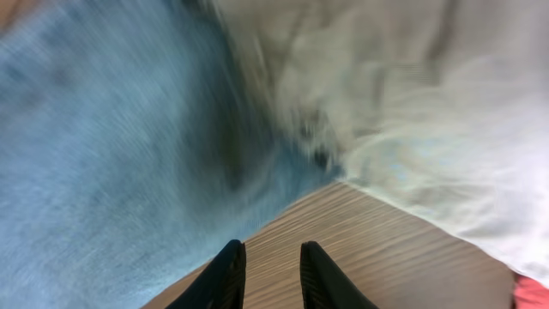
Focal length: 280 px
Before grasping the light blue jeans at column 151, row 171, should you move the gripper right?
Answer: No.
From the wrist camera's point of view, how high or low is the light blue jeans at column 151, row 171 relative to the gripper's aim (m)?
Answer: Up by 0.003 m.
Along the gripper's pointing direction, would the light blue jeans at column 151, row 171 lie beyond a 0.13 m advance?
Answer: No.
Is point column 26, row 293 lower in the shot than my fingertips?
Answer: Yes.
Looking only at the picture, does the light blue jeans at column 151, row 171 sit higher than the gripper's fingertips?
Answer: Yes.
